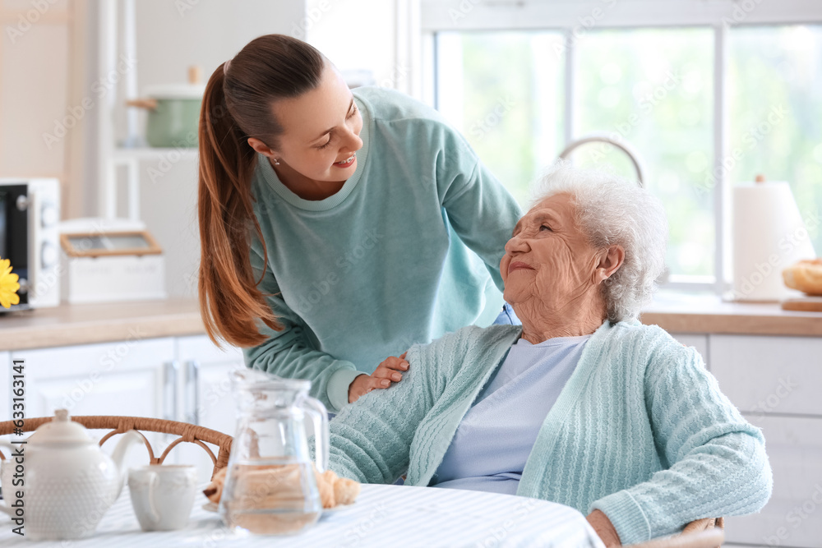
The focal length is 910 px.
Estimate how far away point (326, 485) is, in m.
0.88
